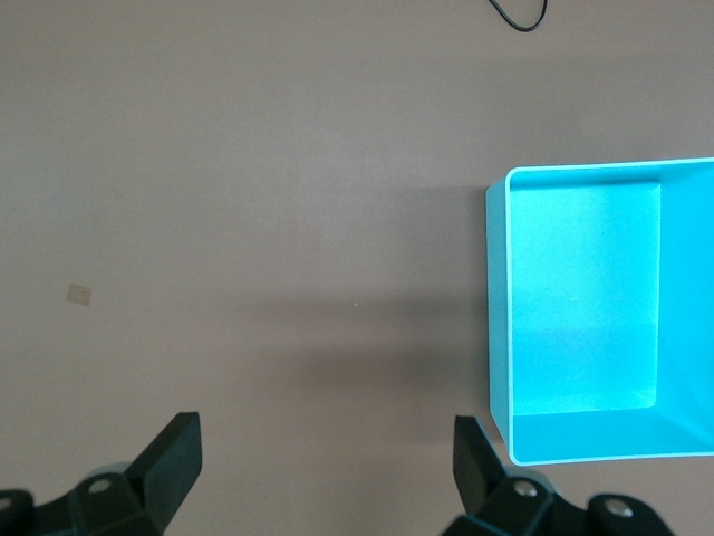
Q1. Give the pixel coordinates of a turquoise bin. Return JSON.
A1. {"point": [497, 325]}

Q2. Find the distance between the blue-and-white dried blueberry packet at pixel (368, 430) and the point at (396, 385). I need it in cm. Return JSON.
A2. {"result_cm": null}

